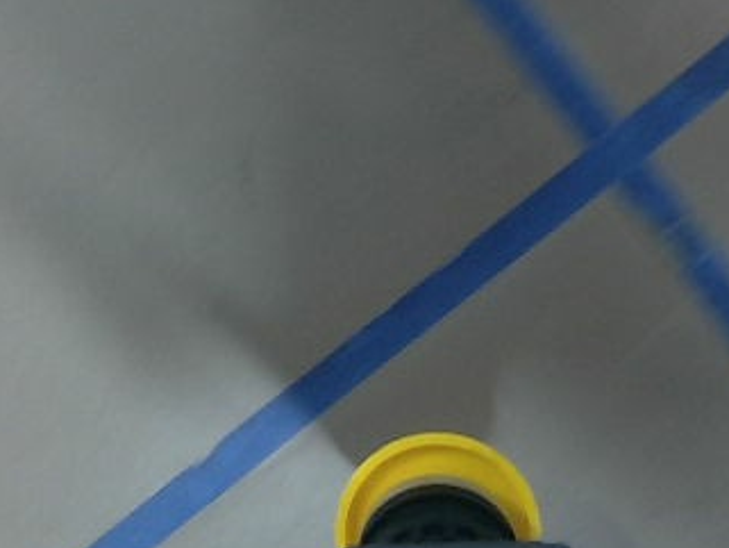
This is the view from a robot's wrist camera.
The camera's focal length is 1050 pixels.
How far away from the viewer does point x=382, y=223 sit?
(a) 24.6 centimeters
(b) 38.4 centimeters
a
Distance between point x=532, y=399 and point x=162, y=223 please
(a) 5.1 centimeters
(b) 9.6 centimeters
b
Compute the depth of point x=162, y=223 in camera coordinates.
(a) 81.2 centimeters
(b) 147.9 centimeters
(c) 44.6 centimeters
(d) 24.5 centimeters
d
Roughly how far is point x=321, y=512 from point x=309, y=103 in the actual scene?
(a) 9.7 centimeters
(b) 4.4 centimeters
a
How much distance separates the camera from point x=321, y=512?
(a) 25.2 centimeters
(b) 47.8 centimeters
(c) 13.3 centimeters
a
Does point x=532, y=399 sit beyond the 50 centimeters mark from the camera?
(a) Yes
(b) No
b
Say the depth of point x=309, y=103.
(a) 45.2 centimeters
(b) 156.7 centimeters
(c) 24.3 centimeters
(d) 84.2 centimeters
c
